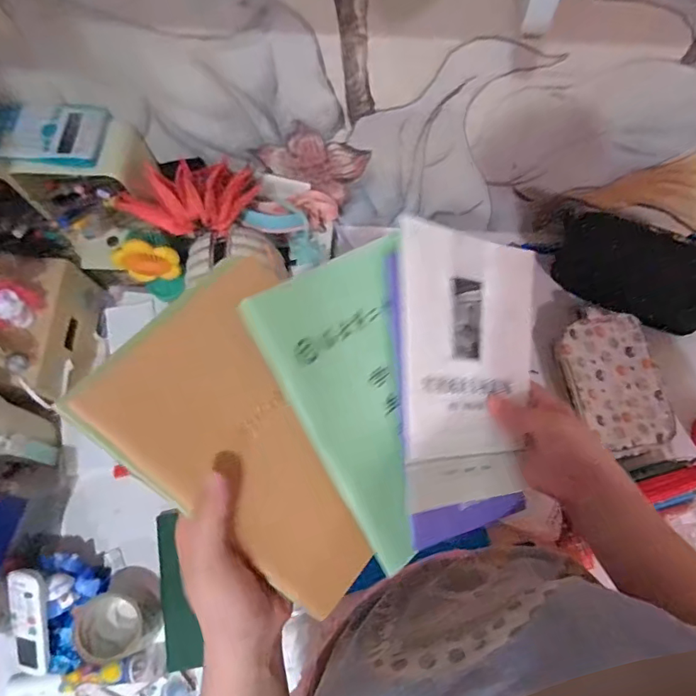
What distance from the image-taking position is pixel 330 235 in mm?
818

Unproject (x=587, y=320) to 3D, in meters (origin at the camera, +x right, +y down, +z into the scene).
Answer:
(0.355, -0.034, 0.706)

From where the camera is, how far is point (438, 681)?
0.781 ft

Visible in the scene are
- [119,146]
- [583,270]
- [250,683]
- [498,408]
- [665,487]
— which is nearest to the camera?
[250,683]

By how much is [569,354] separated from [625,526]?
36.7 centimetres

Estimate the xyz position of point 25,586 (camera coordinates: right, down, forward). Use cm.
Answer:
(-40.0, 30.4, 61.3)

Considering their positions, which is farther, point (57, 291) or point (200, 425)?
point (57, 291)

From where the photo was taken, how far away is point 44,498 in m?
0.714

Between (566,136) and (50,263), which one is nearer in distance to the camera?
(566,136)

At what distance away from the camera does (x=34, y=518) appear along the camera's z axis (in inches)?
27.27

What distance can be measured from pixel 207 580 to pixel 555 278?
0.711 metres

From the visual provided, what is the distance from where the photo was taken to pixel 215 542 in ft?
0.955

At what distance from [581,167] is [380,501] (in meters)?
0.568

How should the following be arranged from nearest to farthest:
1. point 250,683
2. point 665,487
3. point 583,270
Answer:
point 250,683 < point 665,487 < point 583,270

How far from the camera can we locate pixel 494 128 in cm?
64.8

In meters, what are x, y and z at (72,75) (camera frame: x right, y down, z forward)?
(-0.313, -0.302, 0.677)

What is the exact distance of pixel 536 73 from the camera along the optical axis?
57.3 cm

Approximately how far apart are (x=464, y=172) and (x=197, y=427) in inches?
22.12

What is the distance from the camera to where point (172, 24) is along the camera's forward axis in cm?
58.5

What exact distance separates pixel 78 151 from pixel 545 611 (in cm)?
71.7

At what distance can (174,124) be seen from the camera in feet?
2.362

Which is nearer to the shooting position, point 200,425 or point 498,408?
point 200,425

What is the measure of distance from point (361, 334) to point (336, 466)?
9.3 centimetres
